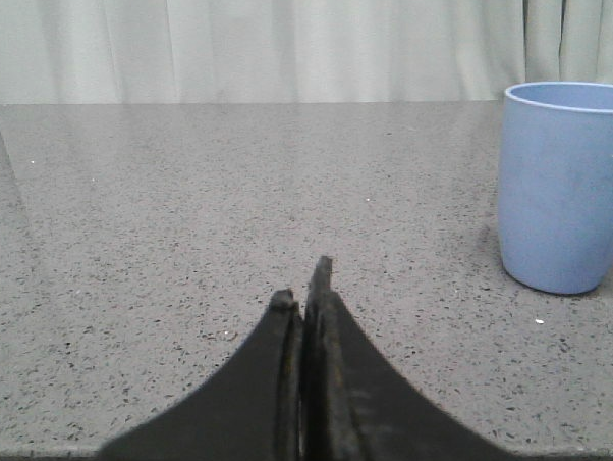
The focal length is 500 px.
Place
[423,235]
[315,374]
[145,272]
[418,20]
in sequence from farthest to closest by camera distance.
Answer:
[418,20], [423,235], [145,272], [315,374]

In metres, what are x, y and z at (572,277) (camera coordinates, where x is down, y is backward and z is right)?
(0.026, -0.273, 0.144)

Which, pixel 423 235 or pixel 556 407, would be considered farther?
pixel 423 235

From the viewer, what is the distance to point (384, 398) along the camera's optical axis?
7.4 centimetres

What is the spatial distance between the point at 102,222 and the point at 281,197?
0.460ft

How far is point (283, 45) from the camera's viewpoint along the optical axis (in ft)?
2.386

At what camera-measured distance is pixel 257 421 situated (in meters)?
0.065

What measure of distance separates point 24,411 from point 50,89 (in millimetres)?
678

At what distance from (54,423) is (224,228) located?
0.602ft

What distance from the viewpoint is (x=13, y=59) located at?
743mm

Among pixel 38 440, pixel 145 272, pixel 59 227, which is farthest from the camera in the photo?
pixel 59 227

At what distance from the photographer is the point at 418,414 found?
0.229 feet

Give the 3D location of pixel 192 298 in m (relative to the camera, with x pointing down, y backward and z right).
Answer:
(0.038, -0.284, -0.064)

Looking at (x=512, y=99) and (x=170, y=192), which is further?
(x=170, y=192)

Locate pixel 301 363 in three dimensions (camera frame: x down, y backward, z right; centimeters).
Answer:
(2.9, -10.9, -0.1)

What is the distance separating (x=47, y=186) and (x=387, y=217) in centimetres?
30.5

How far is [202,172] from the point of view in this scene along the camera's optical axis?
479 mm

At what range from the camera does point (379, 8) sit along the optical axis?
70.3 centimetres

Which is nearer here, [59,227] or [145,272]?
[145,272]

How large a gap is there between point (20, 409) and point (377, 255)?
0.207 m

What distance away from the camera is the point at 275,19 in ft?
2.325

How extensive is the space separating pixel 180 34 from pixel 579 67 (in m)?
0.589

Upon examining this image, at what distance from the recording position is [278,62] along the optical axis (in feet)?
2.423
